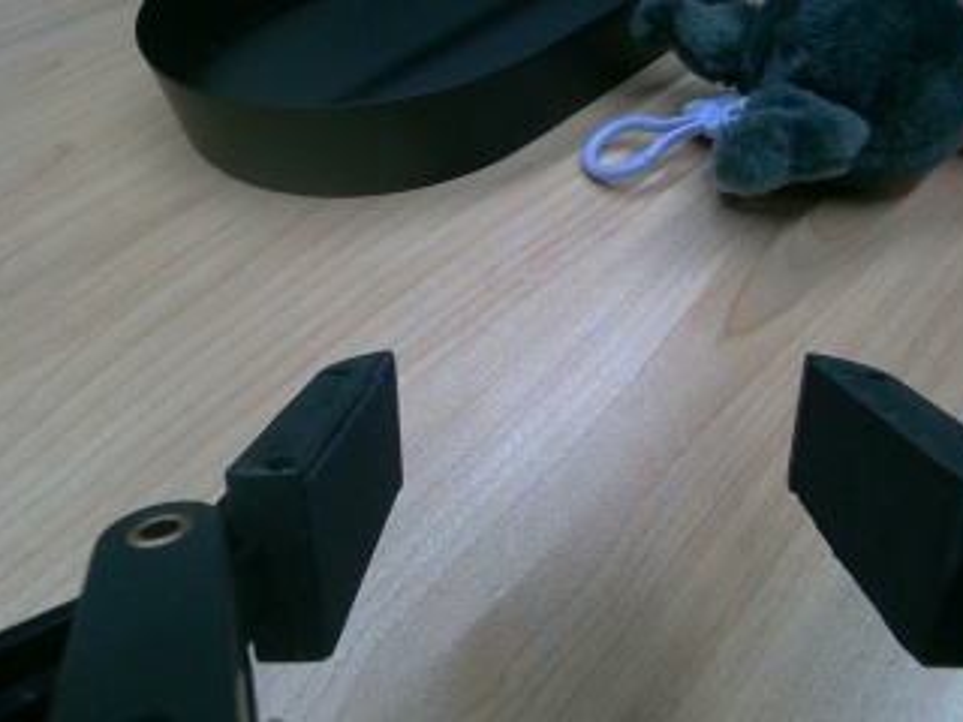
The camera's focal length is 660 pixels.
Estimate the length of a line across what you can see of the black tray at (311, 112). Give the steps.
True size ≈ 13.3 cm
Opposite edges: (170, 97), (594, 97)
Apparent size = 594 - 170 = 424 px
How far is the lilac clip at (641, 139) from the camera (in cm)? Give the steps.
True size ≈ 5.2 cm
Opposite edges: (584, 168), (738, 93)
Apparent size = √((738 - 584)² + (168 - 93)²) = 171 px
Distance = focal length · true size / apparent size = 660 · 5.2 / 171 = 20.1 cm
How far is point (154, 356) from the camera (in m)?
0.167
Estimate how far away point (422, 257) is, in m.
0.185
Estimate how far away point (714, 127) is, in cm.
18.9
